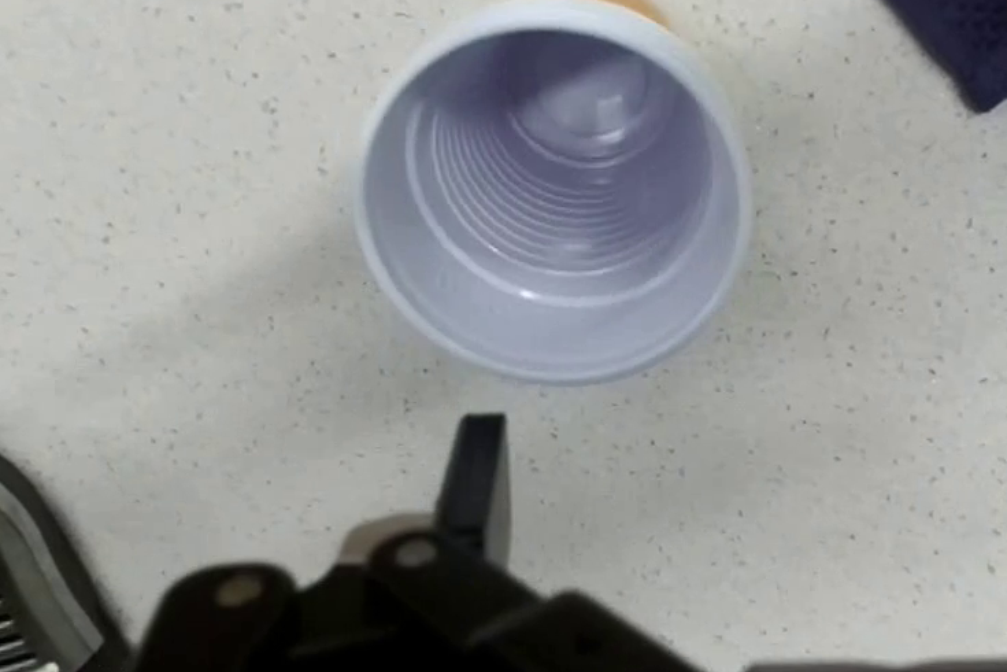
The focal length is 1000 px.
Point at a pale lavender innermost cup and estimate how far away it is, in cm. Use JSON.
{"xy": [562, 222], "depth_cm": 30.5}
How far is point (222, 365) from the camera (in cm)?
41.4
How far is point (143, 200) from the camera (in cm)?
38.5
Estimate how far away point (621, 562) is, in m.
0.444
